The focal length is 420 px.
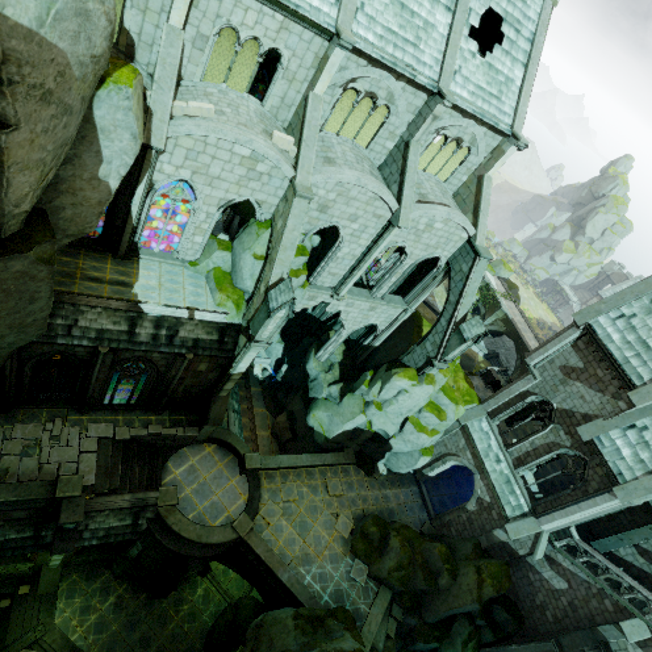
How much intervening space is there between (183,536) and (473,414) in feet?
61.1

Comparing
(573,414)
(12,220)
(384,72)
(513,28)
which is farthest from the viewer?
(573,414)

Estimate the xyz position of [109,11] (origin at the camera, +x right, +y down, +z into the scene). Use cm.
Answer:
(-427, -623, 783)

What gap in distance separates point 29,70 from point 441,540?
30281 millimetres

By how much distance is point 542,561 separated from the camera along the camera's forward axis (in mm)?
25223

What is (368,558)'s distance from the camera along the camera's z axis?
2606 centimetres

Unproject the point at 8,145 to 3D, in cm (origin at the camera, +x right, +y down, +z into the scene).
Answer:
(-633, -363, 815)

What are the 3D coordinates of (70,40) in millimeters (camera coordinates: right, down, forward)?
(-4828, -5413, 7545)

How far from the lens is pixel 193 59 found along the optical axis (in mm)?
16000

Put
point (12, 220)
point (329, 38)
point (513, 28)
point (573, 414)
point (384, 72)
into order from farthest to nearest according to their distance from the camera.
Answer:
point (573, 414) > point (513, 28) > point (384, 72) > point (329, 38) > point (12, 220)

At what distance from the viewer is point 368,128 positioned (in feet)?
112

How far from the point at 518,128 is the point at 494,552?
82.6 ft

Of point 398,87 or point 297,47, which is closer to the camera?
point 297,47

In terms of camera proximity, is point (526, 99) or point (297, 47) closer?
point (297, 47)

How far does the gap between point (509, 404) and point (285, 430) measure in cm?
1727

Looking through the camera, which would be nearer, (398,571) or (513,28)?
(513,28)

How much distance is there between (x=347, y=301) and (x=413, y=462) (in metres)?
11.8

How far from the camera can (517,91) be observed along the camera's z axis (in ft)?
72.1

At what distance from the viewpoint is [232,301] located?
2008 centimetres

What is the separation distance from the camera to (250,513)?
24.5 m

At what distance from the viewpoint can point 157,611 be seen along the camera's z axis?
26.5m

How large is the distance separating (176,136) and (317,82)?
21.1 ft

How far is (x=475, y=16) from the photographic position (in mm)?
19386
